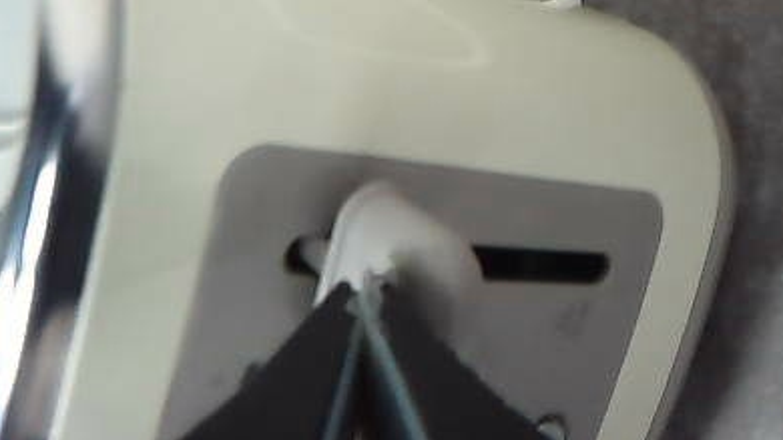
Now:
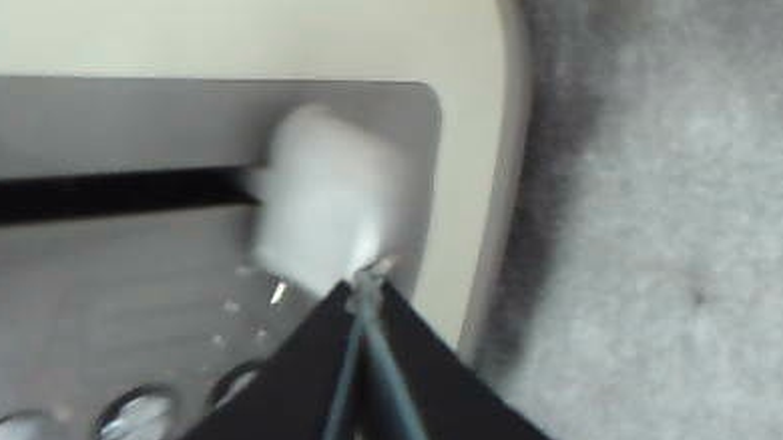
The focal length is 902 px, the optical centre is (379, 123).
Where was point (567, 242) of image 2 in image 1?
[754, 353]
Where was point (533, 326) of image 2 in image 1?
[712, 429]
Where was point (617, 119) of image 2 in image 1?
out of view
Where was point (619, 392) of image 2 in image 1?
out of view
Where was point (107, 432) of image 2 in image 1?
hidden
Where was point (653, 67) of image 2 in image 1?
out of view
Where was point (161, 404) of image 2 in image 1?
hidden
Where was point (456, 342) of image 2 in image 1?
[645, 432]
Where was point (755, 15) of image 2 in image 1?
out of view
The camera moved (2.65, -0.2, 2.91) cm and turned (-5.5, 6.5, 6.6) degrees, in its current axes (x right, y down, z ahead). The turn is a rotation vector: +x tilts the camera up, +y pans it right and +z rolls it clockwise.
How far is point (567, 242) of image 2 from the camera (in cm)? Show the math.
In image 1: (754, 353)
Lens distortion: small
Without the rotation = (754, 353) rotated by (5.5, -6.5, -6.6) degrees = (651, 219)
Parallax in x = 651 - 567 = 84 px
Pixels from centre = 651 - 379 = 272 px
Depth = (focal length × move right - pixels from centre × move ahead) / parallax = (902 × 2.65 - 272 × 2.91) / 84 = (2390.3 - 791.52) / 84 = 1598.78 / 84 = 19.0 cm
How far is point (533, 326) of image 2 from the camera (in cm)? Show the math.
In image 1: (712, 429)
Lens distortion: small
Without the rotation = (712, 429) rotated by (5.5, -6.5, -6.6) degrees = (619, 295)
Parallax in x = 619 - 533 = 86 px
Pixels from centre = 619 - 379 = 240 px
Depth = (focal length × move right - pixels from centre × move ahead) / parallax = (902 × 2.65 - 240 × 2.91) / 86 = (2390.3 - 698.4) / 86 = 1691.9 / 86 = 19.7 cm
